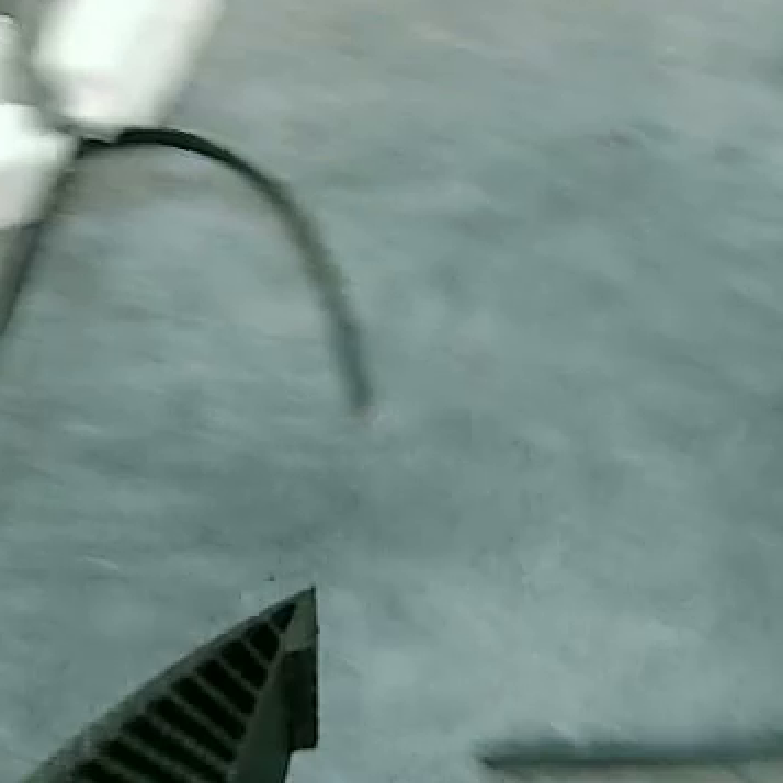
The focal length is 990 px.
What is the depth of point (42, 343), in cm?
26.1
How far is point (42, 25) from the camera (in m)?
0.286
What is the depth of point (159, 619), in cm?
23.4
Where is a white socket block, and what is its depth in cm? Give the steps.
Position in the image: (132, 16)
Edges: (55, 0), (192, 66)
Size in pixels = sqrt((192 - 55)^2 + (66 - 0)^2) = 152 px
True size: about 3.8 cm
Depth = focal length * true size / size in pixels = 990 * 3.8 / 152 = 24.8 cm
